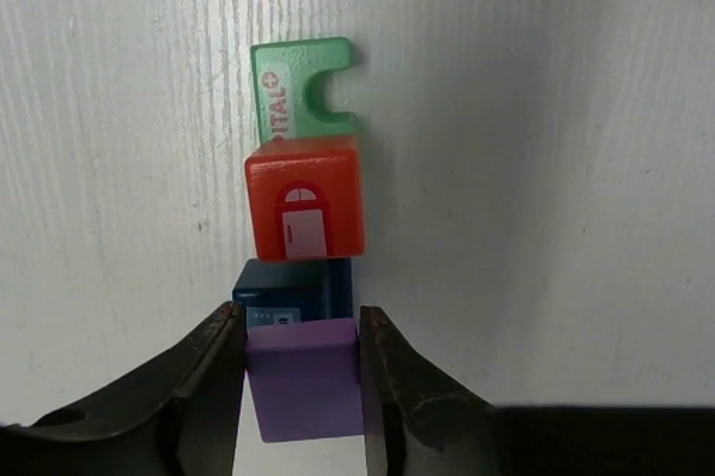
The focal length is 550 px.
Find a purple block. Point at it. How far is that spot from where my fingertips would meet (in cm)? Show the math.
Where the fingertips would meet: pixel (303, 318), depth ≈ 14.9 cm
Purple block: pixel (300, 364), depth ≈ 14.4 cm
Forward = object depth − fingertip depth = 14.4 − 14.9 = -0.5 cm
Right of the fingertips ≈ -0.1 cm
Down from the fingertips ≈ 1.1 cm
Straight-line distance = √(forward² + right² + down²) = √((-0.5)² + (-0.1)² + 1.1²) = 1.2 cm
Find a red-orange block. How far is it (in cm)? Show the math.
Position in the image: (303, 183)
Opposite edges: (250, 203), (361, 195)
Apparent size = √((361 − 250)² + (203 − 195)²) = 111 px
Real size ≈ 3.0 cm
Depth = focal length × real size ÷ apparent size = 550 × 3.0 ÷ 111 = 14.9 cm
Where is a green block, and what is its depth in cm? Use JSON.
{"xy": [287, 68], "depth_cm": 16.4}
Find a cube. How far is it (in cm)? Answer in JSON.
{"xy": [313, 289], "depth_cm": 17.3}
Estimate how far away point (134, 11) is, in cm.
18.9
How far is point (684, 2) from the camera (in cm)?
17.8
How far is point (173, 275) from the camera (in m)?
0.222
